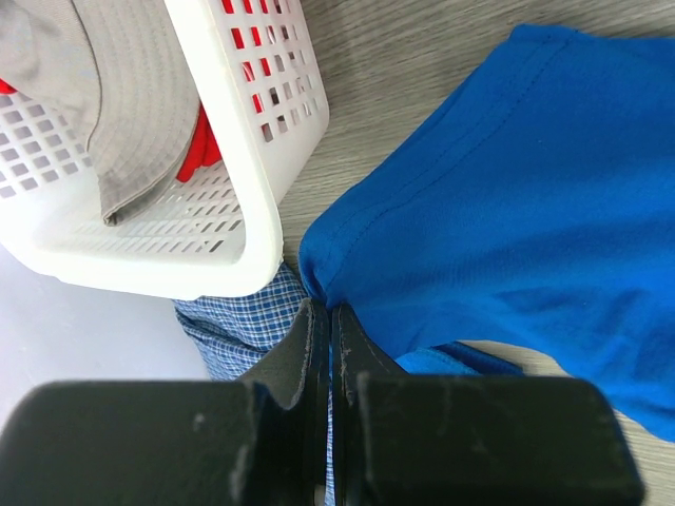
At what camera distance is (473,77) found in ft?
0.53

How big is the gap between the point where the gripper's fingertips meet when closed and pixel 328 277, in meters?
0.01

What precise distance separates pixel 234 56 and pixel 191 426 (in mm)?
129

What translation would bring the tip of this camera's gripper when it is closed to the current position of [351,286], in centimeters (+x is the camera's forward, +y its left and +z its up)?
(1.5, -0.9, 0.6)

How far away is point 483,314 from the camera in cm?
20.0

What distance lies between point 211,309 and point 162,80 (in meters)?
0.15

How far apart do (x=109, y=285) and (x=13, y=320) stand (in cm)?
13.8

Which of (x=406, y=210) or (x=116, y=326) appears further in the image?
(x=116, y=326)

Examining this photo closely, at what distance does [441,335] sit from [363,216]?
7.8cm

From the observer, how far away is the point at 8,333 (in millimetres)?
294

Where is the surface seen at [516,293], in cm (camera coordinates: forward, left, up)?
(19.0, -8.2, -1.8)

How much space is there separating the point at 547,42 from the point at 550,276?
93mm

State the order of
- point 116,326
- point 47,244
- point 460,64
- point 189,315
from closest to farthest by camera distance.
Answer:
point 460,64
point 47,244
point 189,315
point 116,326

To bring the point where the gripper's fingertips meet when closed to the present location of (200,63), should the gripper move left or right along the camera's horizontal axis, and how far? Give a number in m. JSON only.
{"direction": "left", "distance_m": 0.033}

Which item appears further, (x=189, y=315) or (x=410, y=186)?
(x=189, y=315)

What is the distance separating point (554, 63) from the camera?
15.0 cm

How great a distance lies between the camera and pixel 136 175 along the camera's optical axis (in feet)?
0.77

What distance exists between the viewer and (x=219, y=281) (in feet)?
0.53

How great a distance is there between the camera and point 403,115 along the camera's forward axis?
20.0 cm

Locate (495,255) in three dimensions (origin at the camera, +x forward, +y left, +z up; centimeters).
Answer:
(18.2, -6.9, 0.0)

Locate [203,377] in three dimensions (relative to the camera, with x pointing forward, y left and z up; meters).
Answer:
(0.420, 0.138, -0.125)

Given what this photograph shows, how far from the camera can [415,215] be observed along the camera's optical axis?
0.18 m

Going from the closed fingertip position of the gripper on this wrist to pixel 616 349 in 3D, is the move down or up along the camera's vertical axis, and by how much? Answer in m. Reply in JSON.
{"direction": "down", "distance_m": 0.025}

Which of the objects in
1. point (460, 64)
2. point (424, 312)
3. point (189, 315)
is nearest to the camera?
point (460, 64)

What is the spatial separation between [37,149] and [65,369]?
0.17 m

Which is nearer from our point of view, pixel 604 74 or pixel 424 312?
pixel 604 74

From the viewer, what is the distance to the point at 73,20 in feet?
0.59
